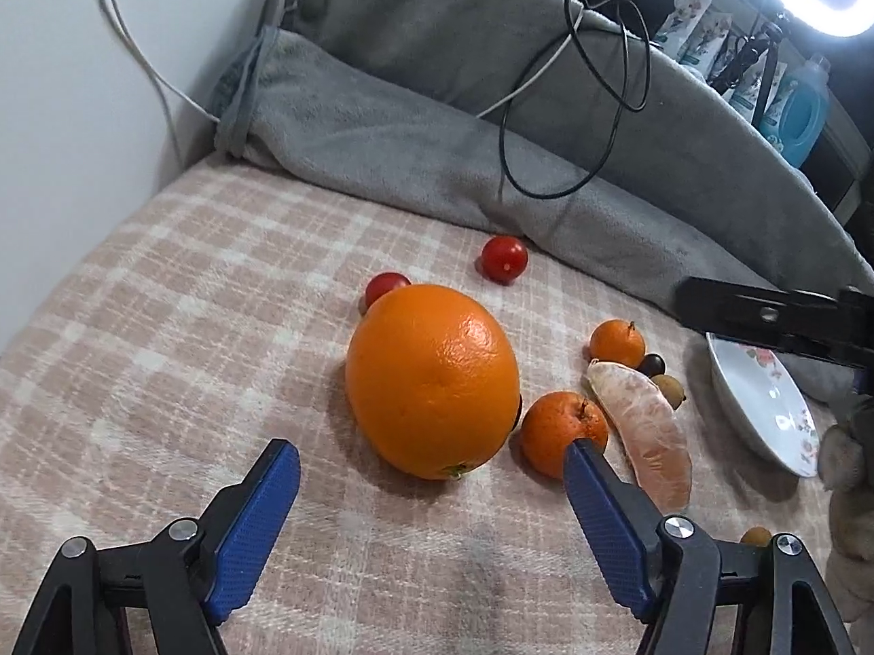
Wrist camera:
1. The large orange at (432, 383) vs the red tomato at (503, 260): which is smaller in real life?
red tomato
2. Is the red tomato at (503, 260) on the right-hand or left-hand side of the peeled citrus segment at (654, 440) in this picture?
left
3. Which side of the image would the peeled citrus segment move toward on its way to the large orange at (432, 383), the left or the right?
left
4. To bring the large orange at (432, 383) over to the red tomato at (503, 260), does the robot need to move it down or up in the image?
up
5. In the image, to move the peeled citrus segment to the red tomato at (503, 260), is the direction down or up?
up
